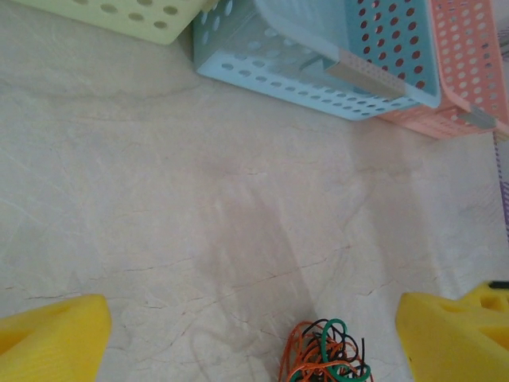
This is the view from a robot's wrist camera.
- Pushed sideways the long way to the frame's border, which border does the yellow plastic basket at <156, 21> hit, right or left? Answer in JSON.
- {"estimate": "right"}
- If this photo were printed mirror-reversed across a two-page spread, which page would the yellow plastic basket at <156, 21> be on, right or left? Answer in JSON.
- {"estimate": "right"}
